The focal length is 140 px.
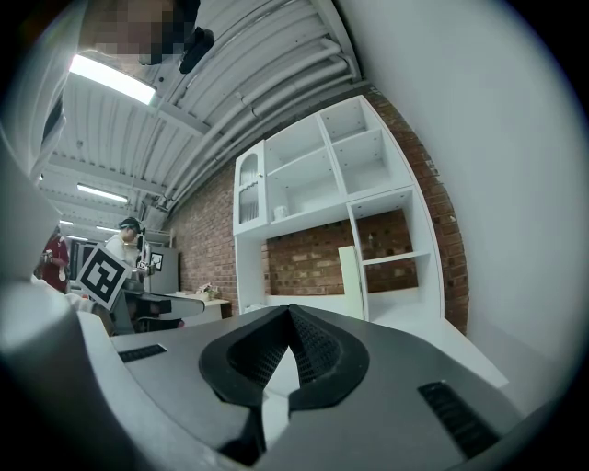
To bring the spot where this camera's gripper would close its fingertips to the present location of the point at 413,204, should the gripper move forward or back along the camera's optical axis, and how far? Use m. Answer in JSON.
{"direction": "forward", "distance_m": 0.339}

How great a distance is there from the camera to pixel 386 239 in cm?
68.6

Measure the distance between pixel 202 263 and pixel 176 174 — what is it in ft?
6.046

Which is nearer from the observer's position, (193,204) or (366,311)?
(366,311)

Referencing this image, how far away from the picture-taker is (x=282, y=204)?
887mm

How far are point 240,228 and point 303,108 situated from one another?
4.539 feet

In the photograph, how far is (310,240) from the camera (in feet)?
3.016

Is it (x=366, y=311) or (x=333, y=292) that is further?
(x=333, y=292)

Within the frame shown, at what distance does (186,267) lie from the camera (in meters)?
1.839

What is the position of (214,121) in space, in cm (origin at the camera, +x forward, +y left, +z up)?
(133.8, 101.3, 147.4)

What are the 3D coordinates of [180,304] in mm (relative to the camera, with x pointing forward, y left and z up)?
(160, 167, -100)

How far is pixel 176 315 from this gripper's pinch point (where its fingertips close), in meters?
0.177

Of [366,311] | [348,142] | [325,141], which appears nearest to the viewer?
[366,311]

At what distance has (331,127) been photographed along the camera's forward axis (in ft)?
2.524

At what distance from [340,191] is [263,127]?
1.383 metres

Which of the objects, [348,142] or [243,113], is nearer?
[348,142]

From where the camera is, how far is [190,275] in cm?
172.6

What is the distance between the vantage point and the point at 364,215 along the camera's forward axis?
67.4 centimetres

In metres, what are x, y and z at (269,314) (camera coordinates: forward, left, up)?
(0.090, 0.017, -0.055)

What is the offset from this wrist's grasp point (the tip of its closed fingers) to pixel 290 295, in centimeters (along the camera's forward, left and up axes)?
(82.9, 1.7, -36.7)

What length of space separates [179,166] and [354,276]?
115.22 inches

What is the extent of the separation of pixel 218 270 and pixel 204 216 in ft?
2.709

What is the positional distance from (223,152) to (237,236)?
1307mm

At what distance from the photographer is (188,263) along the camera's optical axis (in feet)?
5.956

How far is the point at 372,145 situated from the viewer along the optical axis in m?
0.598

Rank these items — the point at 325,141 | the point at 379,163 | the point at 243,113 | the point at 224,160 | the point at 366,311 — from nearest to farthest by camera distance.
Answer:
the point at 366,311 < the point at 325,141 < the point at 379,163 < the point at 243,113 < the point at 224,160

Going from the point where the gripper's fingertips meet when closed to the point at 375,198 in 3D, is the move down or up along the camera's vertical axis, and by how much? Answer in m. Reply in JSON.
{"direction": "up", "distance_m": 0.202}
